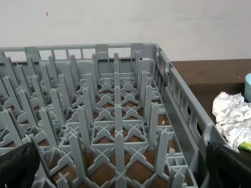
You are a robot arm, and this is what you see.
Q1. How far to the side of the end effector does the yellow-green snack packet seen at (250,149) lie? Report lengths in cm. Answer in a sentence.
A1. Compared with the fingertips, the yellow-green snack packet seen at (250,149) sits off to the side by 20.4 cm to the right.

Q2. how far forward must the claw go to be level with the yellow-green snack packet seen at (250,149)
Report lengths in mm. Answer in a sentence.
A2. Ignoring sideways offset, the yellow-green snack packet seen at (250,149) is ahead of the fingertips along the gripper's pointing direction by 136 mm.

